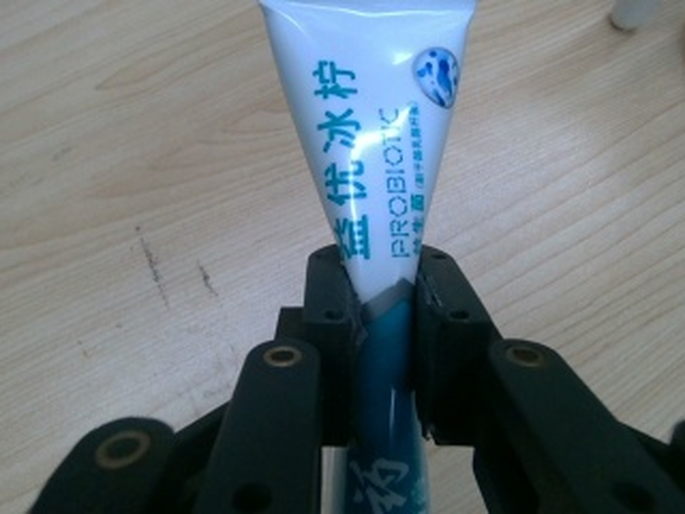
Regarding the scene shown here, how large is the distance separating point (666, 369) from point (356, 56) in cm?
20.4

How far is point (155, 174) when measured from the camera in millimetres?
225

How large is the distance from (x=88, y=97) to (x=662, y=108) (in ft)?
0.950

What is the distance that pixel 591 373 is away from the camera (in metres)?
0.203

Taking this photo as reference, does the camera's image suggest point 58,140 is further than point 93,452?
Yes

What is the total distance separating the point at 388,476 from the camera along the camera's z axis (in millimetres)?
90

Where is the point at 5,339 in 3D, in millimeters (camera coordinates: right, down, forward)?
(-154, 38, 206)

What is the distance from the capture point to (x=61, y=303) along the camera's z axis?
0.210 m

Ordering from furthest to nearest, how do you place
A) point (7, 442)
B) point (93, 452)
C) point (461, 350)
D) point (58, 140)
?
1. point (58, 140)
2. point (7, 442)
3. point (461, 350)
4. point (93, 452)

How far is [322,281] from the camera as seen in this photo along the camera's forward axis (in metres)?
0.089

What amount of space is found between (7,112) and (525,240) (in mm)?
266

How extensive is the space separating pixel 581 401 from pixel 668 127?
0.227 meters

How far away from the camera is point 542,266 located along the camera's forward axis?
21.4 cm

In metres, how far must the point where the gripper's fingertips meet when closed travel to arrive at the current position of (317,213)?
0.112

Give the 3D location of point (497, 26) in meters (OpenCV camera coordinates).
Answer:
(0.081, -0.120, 0.244)

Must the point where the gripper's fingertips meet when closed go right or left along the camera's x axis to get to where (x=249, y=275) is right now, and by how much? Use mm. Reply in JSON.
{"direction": "left", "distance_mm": 50}

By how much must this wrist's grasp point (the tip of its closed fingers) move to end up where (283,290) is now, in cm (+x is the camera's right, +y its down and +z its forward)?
(-3.3, 0.8, 9.8)

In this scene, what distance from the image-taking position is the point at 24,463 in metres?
0.194

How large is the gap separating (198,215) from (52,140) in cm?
8.7

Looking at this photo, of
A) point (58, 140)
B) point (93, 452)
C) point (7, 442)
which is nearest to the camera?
point (93, 452)

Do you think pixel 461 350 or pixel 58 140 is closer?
pixel 461 350

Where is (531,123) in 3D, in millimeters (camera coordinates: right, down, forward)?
(93, -66, 231)

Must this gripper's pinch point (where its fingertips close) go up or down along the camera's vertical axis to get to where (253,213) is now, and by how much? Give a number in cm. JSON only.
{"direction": "up", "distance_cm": 2.8}

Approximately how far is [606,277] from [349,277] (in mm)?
171

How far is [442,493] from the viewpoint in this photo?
0.193m

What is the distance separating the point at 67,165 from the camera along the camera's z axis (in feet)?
0.742
